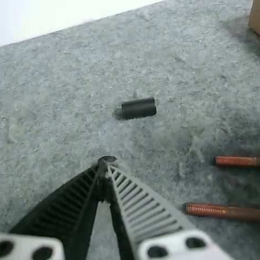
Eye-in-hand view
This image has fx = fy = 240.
How far off is the loose sleeve near (139, 107) from whoever took this picture (millimetres)? -> 246
Depth to the bare bolts near (252, 161), please. Give it in millimetres. -> 199
For my depth test, please say which of the spot at (234, 12) and the spot at (170, 213) is the farther object. -> spot at (234, 12)
From the camera's point of view, which is nearer: the spot at (63, 43) or the spot at (117, 69)? -> spot at (117, 69)
